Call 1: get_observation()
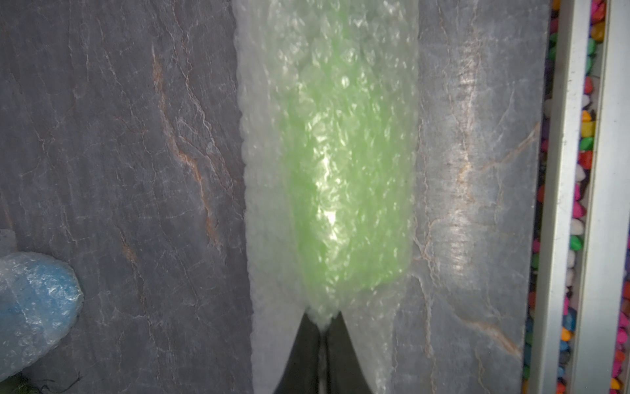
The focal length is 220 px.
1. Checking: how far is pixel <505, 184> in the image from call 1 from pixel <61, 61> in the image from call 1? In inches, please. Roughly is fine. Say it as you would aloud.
sixteen inches
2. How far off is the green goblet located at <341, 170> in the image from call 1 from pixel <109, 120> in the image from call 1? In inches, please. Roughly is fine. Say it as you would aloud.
ten inches
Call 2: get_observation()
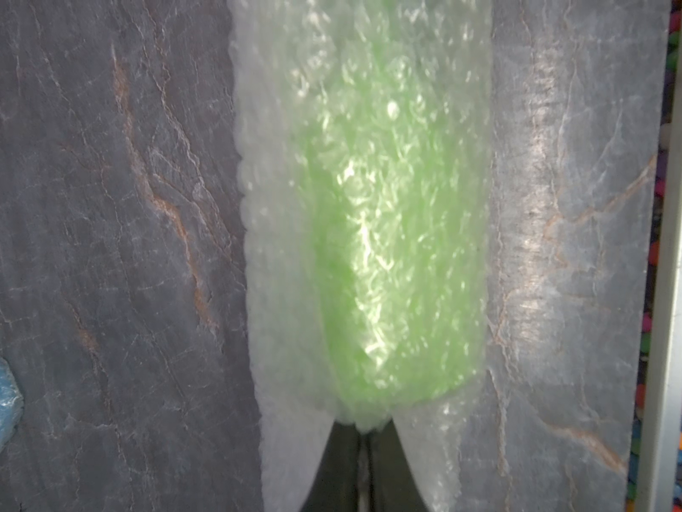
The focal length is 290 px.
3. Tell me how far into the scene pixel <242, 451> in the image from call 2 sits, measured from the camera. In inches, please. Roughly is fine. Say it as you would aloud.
eight inches
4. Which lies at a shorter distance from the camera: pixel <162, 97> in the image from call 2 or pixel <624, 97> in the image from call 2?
pixel <624, 97> in the image from call 2
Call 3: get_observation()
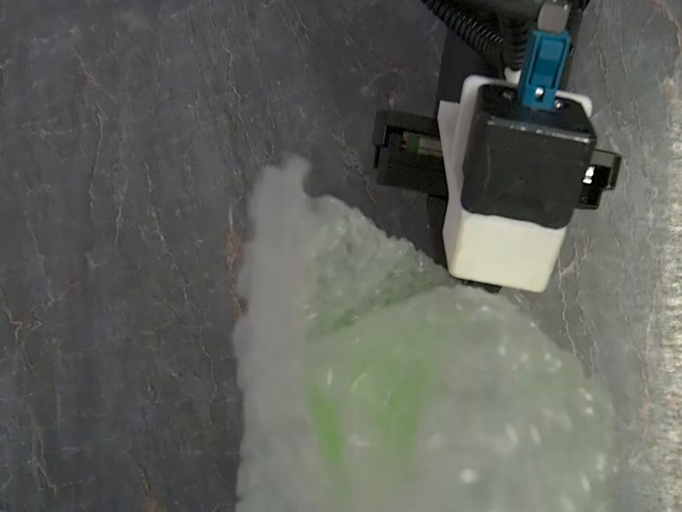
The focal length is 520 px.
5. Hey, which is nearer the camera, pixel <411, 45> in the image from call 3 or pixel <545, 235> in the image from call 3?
pixel <545, 235> in the image from call 3
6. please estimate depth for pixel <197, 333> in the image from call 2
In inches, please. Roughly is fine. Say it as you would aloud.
eight inches
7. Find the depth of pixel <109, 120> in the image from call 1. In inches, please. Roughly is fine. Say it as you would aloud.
eight inches
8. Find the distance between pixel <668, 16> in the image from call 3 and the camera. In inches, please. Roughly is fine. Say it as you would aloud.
twelve inches
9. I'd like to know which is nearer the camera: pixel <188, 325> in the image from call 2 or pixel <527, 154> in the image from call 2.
pixel <527, 154> in the image from call 2
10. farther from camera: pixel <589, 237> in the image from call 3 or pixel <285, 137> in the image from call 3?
pixel <285, 137> in the image from call 3
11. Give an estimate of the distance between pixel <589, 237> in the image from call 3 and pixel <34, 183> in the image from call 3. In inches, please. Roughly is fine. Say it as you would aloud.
fifteen inches
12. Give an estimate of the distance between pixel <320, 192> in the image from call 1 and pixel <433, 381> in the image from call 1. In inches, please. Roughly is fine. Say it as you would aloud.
seven inches
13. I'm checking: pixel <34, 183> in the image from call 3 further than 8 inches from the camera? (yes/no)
yes
